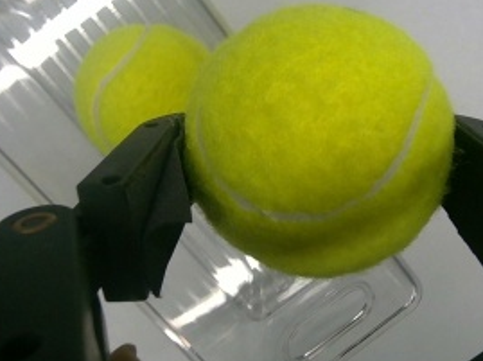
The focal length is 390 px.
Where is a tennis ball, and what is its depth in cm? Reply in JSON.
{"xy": [139, 69], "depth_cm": 15.0}
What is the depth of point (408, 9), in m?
0.221
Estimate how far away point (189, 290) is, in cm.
23.9
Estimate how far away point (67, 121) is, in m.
0.213
